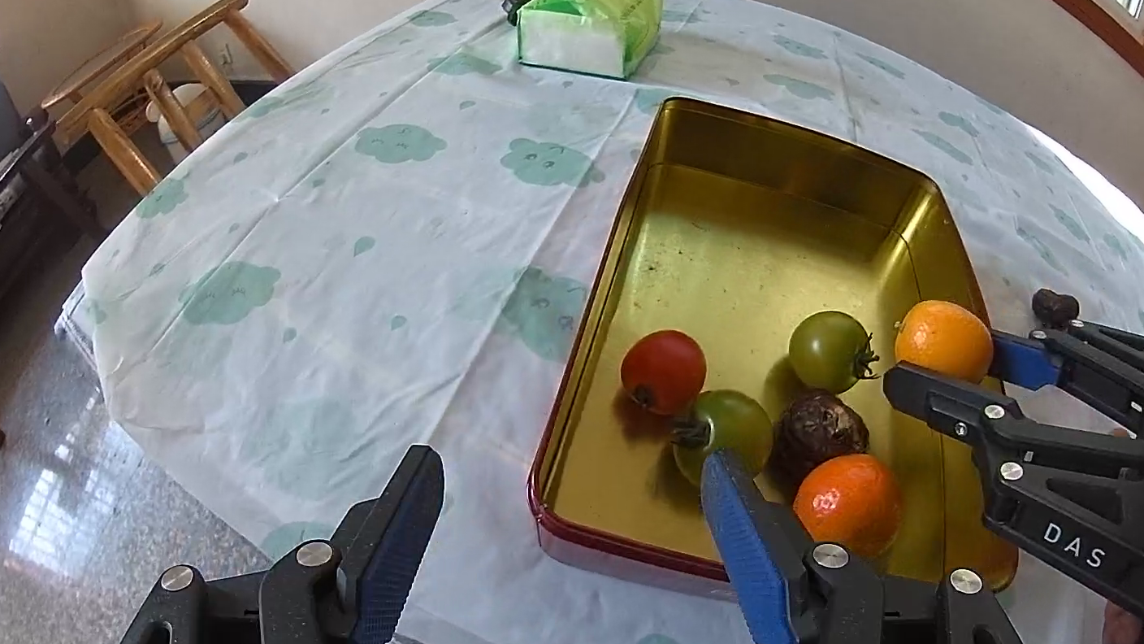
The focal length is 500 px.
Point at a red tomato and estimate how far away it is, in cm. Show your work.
Position in the image: (665, 369)
Opposite edges: (637, 403), (692, 339)
Size in pixels = √((692 − 637)² + (403 − 339)²) = 84 px
True size ≈ 3.2 cm
Depth = focal length × true size / size in pixels = 500 × 3.2 / 84 = 19.0 cm
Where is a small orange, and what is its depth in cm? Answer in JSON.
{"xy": [940, 336], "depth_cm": 14.0}
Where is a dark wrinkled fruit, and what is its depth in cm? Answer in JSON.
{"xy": [818, 428], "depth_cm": 16.7}
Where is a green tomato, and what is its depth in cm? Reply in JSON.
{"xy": [732, 420], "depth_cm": 16.0}
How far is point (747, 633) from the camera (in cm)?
14.4
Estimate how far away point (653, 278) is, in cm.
23.7
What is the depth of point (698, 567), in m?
0.118
